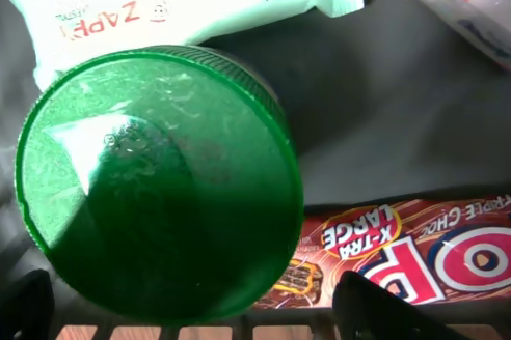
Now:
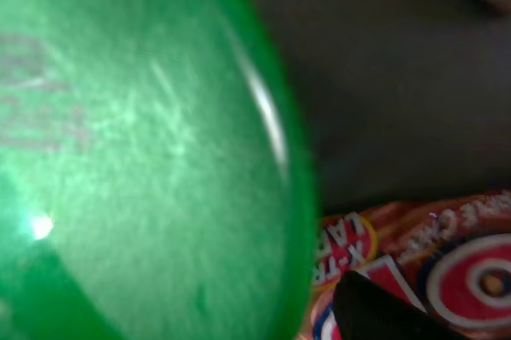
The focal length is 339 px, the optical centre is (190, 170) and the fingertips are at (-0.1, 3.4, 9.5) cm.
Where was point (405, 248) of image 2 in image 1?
[422, 232]
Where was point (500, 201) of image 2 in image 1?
[495, 204]
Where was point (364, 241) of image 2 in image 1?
[392, 225]
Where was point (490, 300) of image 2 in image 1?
[480, 271]
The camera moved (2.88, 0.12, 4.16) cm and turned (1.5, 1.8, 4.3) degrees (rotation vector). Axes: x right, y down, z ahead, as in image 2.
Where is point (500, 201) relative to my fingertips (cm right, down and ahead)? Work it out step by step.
In image 1: (495, 204)
Lens distortion: small, but the shift is too small to rely on once the turn is undone
Depth ≈ 9.2 cm
Right of the camera = (x - centre x) · depth / focal length = (500 - 190) · 9.2 / 339 = 8.4 cm
Down from the camera = (y - centre y) · depth / focal length = (201 - 170) · 9.2 / 339 = 0.8 cm
From the fingertips = (right, down, depth) - fingertips = (8.4, 0.8, 9.2) - (-0.1, 3.4, 9.5) = (8.5, -2.6, -0.3) cm
Would the fingertips close on that exact spot? no
